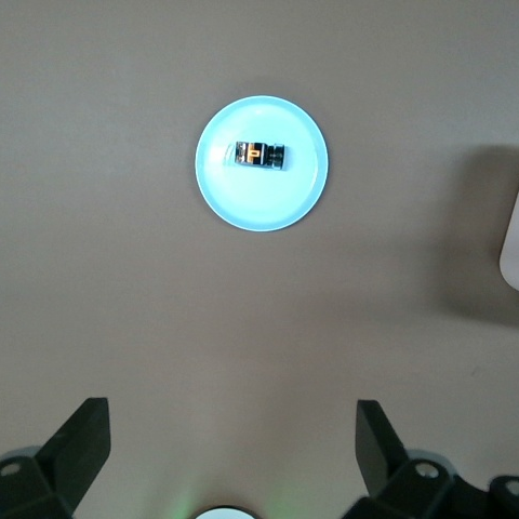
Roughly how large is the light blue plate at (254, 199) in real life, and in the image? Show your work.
Real size ~ 18.4 cm
Opposite edges: (262, 96), (262, 230)
Size in the image = 230 - 96 = 134 px
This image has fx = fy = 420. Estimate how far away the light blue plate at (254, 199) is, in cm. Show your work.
Distance from the camera = focal length * real size / size in the image = 420 * 18.4 / 134 = 57.7 cm
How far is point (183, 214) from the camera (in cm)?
61.9
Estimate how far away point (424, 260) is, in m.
0.619
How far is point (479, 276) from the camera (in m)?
0.620
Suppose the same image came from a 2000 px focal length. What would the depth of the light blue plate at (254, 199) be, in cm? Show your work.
Distance from the camera = focal length * real size / size in the image = 2000 * 18.4 / 134 = 274.6 cm
